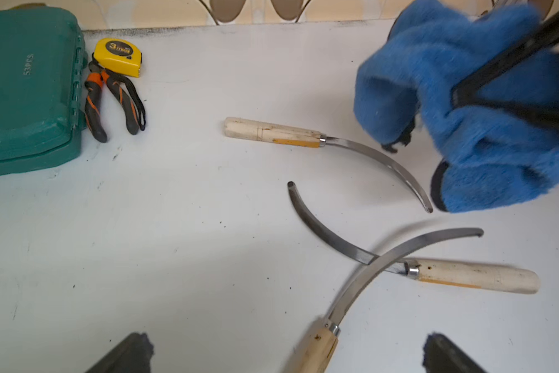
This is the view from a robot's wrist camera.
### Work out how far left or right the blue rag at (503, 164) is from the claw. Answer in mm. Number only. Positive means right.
148

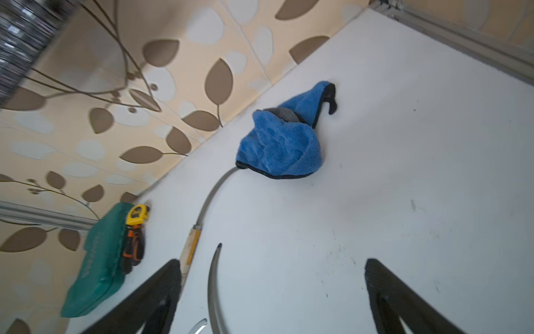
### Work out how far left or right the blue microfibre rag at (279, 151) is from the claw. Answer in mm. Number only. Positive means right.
12

